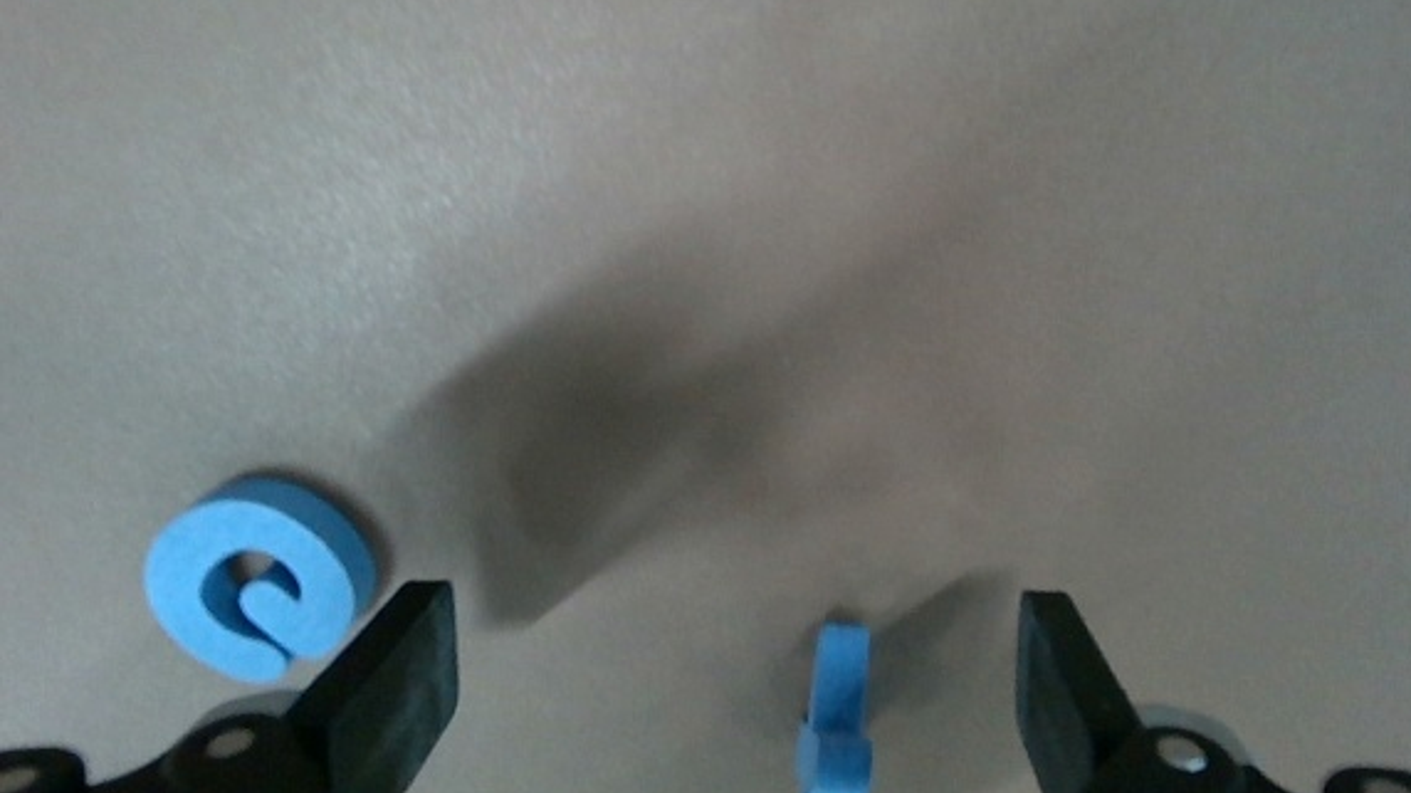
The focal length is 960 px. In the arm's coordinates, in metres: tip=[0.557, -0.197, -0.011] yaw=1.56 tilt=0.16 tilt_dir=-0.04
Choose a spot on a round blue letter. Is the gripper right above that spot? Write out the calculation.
Round blue letter: at (263, 574)
Going straight down, the gripper lands at: (738, 637)
Gap right in the image ≈ -0.074 m
Gap up in the image ≈ 0.019 m
Image right, in the arm's axes = (cos(yaw), sin(yaw)) = (cos(1.56), sin(1.56)) = (0.011, 1.000)
Image up, in the arm's axes = (-sin(yaw), cos(yaw)) = (-1.000, 0.011)
Move = gap right * image right + gap up * image up = -0.074 * (0.011, 1.000) + 0.019 * (-1.000, 0.011) = (-0.020, -0.074) m
Target = tip + move = (0.557, -0.197) + (-0.020, -0.074) = (0.537, -0.271) m
Distance to move = sqrt((-0.020)^2 + (-0.074)^2) = 0.077 m
Lined up (within 0.02 m)? 0.077 >= 0.02, so no
